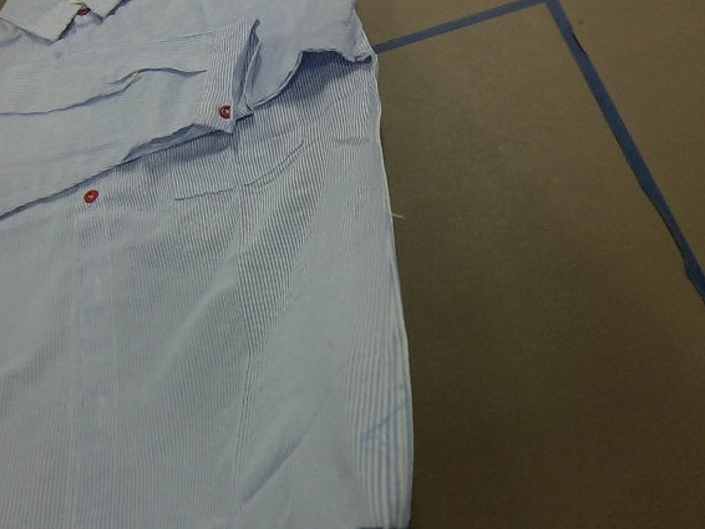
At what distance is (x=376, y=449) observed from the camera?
201 mm

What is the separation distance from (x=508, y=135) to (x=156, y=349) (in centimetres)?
29.8

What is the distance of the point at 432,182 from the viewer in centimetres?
42.2

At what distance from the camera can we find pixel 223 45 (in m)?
0.52

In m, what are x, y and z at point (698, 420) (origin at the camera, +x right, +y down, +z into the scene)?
(0.192, 0.087, 0.327)

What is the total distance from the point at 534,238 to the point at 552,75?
0.456ft

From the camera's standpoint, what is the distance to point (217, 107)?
0.48 metres

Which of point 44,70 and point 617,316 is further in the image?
point 44,70

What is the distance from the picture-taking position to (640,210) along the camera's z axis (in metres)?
0.38

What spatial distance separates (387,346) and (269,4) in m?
0.41

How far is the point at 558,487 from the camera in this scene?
0.33 m

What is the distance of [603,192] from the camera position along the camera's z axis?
15.46 inches

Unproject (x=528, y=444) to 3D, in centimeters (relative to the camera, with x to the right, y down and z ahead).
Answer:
(10.1, 10.4, 33.7)

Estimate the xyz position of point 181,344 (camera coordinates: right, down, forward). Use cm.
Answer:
(-11.9, 5.5, 39.9)

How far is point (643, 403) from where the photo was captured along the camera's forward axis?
33.5 centimetres

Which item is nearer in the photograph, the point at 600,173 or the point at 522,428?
the point at 522,428

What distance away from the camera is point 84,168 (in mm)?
494

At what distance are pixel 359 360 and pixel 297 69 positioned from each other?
1.034ft

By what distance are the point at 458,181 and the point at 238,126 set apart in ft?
0.62

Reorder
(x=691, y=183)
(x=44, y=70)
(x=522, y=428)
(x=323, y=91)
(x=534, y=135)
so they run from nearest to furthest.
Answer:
1. (x=522, y=428)
2. (x=691, y=183)
3. (x=534, y=135)
4. (x=323, y=91)
5. (x=44, y=70)

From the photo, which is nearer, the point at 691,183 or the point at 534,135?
the point at 691,183

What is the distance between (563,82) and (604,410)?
0.791 ft

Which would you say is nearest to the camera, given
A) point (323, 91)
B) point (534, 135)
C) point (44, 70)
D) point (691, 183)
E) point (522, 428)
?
point (522, 428)
